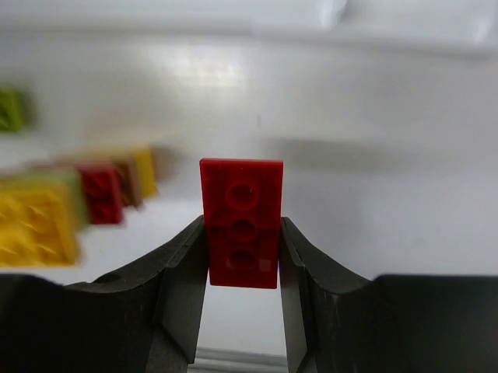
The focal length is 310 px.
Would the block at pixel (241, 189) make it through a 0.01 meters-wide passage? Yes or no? no
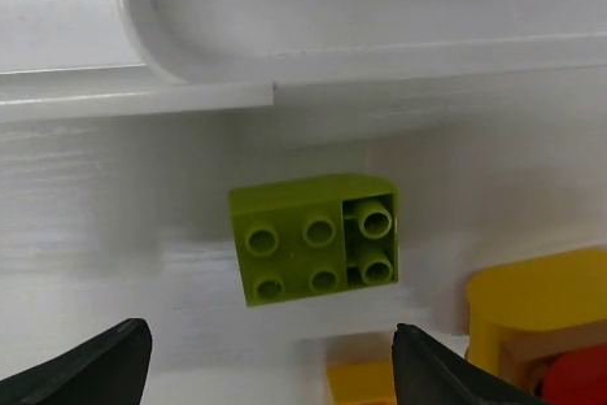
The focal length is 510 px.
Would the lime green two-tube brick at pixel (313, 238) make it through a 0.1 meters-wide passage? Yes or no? yes
